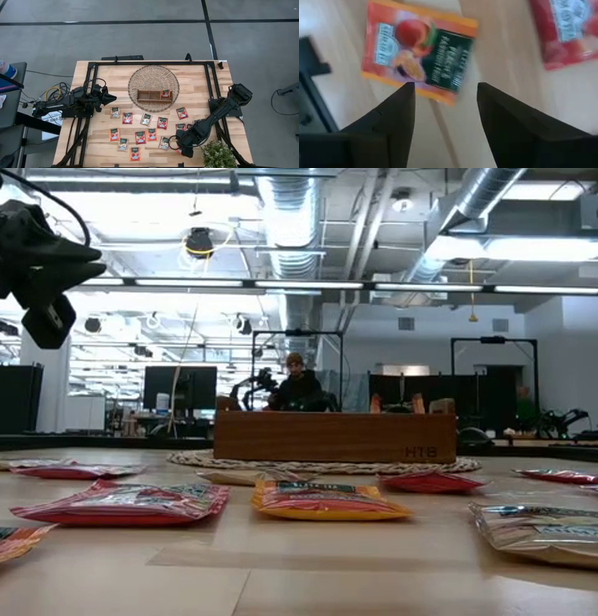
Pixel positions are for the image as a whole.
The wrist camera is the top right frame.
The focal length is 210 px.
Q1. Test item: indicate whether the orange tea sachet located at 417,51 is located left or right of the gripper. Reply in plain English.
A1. The side of the gripper that the orange tea sachet located at 417,51 is on is the left.

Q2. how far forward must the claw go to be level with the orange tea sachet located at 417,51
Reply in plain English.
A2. Along where the gripper points, the separation between its tips and the orange tea sachet located at 417,51 is 1.7 inches.

